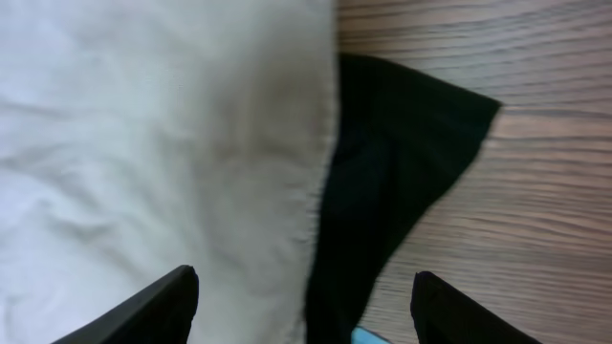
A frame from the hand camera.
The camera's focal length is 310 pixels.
Prompt: Identify whichever of the point at (312,27) and the point at (241,303) lies farther from the camera.
Response: the point at (241,303)

Prompt: distance camera the point at (560,252)
Response: 0.158 m

Prompt: Given 0.064 m, is the point at (267,139) nearer the camera than that? Return a boolean.
Response: false

